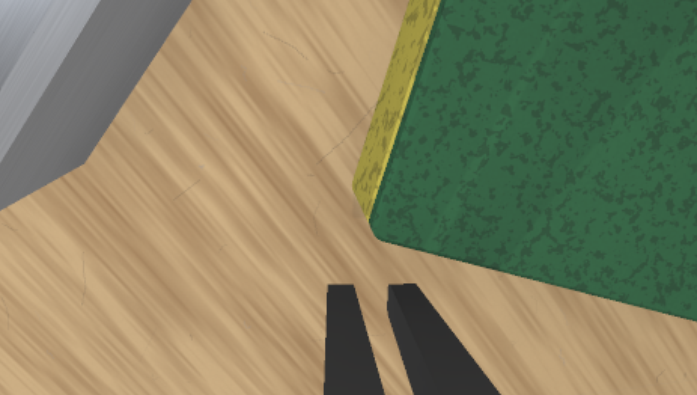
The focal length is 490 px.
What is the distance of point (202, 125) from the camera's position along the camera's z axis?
5.14 inches

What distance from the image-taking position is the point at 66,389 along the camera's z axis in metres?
0.149

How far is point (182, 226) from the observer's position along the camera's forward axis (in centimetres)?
13.8

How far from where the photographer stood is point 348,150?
0.453 feet

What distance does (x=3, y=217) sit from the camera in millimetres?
131

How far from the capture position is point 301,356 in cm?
15.5

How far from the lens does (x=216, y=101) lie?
129 mm

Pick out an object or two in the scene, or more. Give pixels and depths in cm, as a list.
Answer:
- sponge (645, 121): 10.7 cm
